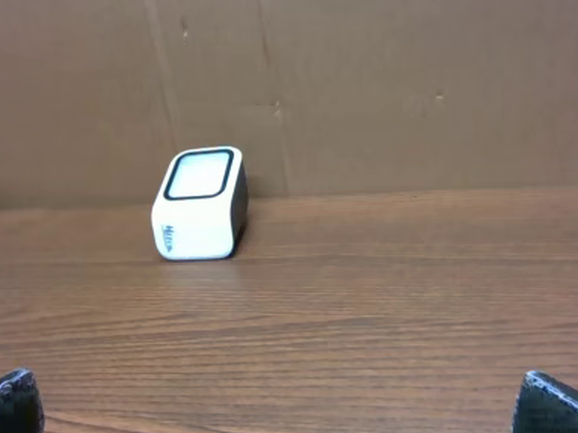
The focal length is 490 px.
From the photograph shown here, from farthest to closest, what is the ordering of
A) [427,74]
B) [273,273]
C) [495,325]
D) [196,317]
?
[427,74], [273,273], [196,317], [495,325]

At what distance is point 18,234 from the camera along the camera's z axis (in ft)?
2.199

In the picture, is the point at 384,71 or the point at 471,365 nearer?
the point at 471,365

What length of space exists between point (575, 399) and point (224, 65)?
0.580 meters

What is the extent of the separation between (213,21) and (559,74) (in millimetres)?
391

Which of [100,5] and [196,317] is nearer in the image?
[196,317]

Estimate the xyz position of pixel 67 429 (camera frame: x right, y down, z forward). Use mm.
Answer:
(-156, 150, 337)

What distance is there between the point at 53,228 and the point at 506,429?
1.995ft

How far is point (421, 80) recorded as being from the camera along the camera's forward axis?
561 millimetres

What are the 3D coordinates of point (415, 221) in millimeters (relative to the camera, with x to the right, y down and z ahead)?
(141, 5, 549)

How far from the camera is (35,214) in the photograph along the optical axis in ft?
2.394

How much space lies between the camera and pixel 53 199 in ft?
2.479

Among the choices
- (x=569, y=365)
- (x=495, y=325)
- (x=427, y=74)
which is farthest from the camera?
(x=427, y=74)

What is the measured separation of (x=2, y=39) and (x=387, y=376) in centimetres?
65.7

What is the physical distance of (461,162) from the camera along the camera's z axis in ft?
1.941

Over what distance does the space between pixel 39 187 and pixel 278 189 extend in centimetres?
38.5

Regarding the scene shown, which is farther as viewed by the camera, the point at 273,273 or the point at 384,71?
the point at 384,71

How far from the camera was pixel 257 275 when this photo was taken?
490mm

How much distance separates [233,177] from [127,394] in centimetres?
25.8

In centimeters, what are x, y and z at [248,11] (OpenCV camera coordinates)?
(-4.8, -23.9, 56.8)

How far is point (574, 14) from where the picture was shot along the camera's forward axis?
50.1 cm

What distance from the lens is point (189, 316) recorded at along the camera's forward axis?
44.3 cm

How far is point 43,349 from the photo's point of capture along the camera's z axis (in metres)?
0.424
